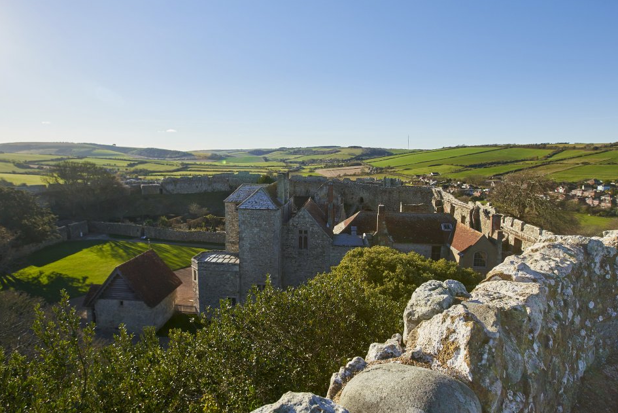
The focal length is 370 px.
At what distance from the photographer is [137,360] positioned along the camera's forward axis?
9139mm

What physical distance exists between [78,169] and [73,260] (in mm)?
31595

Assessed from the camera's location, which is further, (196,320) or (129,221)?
(129,221)

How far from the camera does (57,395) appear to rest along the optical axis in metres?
8.07

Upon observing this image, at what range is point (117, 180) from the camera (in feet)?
225

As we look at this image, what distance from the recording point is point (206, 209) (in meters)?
66.6

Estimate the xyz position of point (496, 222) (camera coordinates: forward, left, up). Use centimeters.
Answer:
(2739, -1385, -115)

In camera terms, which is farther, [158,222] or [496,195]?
[158,222]

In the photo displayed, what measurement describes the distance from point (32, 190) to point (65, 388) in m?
79.7

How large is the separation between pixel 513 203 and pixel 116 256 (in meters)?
45.2

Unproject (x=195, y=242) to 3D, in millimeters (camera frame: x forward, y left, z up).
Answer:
(50633, 15674, -4934)

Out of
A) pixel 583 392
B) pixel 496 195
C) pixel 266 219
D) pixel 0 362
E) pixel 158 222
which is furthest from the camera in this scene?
pixel 158 222

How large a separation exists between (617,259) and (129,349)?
11731 mm

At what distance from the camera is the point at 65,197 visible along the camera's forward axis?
63080mm

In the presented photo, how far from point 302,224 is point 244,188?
4.82m

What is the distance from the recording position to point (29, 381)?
25.1 ft

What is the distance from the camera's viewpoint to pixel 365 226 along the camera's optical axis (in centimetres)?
2967

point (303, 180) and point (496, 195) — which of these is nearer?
point (496, 195)

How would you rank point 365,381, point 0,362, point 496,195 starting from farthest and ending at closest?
point 496,195 → point 0,362 → point 365,381

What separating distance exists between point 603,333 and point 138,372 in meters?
9.89

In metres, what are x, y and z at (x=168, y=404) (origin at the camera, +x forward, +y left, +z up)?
(7.82, 2.95, -4.15)

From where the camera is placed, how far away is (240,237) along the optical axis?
23088 mm

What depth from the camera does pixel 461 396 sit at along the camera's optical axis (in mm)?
3952
